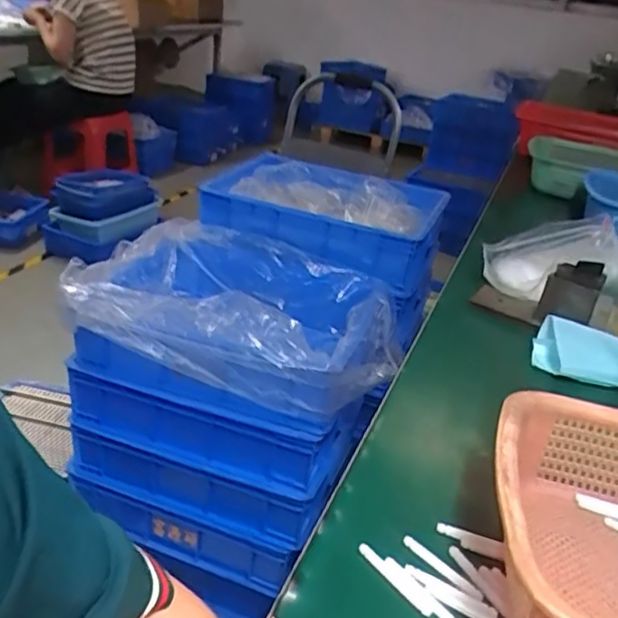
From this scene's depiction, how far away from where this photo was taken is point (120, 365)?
856 millimetres

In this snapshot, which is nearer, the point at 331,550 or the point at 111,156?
the point at 331,550

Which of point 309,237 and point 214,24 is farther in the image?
point 214,24

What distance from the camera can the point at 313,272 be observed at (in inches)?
40.06

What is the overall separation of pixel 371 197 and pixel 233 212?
0.24 meters

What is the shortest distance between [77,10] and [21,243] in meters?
0.78

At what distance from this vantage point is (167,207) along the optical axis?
2603 millimetres

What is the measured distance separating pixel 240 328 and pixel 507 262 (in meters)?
0.34

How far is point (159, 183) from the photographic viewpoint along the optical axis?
2.62 meters

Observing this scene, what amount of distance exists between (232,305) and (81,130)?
180.2 centimetres

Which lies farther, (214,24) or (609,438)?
(214,24)

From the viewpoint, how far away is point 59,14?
197.5cm

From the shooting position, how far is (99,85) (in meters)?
2.13

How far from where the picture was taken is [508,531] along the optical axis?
33.0cm

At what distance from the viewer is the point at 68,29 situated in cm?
201.4

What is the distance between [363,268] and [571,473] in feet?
1.91

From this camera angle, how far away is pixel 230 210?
41.32 inches

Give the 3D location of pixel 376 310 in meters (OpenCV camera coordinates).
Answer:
(0.102, 0.002, 0.970)

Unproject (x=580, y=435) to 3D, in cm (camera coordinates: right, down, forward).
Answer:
(19.5, 9.1, 46.0)

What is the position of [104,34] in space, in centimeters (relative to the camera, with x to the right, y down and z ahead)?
(-65.5, -87.8, 204.9)

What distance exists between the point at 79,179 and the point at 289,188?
3.992ft

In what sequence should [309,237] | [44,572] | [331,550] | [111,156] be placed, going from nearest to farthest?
[44,572] < [331,550] < [309,237] < [111,156]

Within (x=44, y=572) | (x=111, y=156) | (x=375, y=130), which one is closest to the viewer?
(x=44, y=572)
